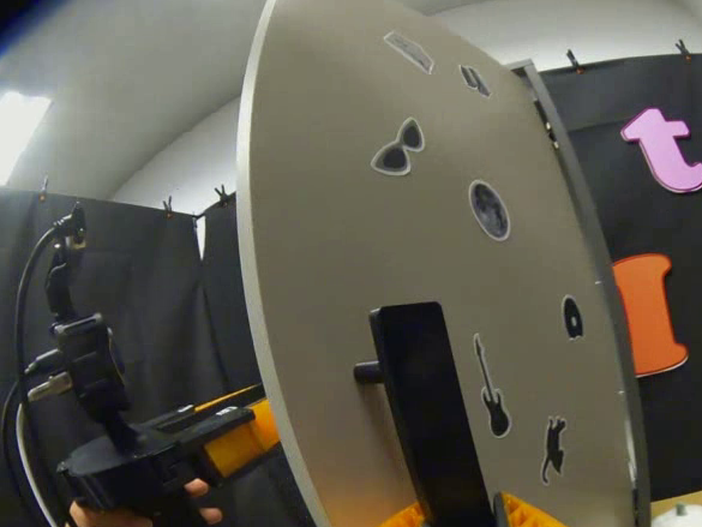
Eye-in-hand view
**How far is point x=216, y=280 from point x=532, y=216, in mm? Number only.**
968

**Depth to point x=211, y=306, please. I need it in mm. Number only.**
1043

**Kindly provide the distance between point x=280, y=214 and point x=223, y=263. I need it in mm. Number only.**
1007

